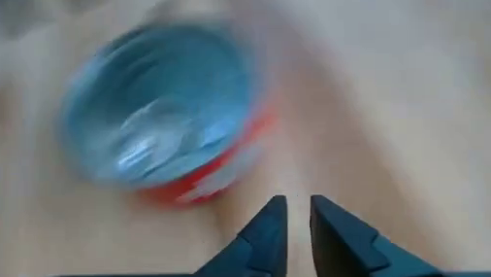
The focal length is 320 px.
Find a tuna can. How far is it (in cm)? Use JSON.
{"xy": [166, 118], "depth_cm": 13.0}
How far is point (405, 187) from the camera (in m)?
0.131
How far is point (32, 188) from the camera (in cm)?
15.3
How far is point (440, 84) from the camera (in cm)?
15.2
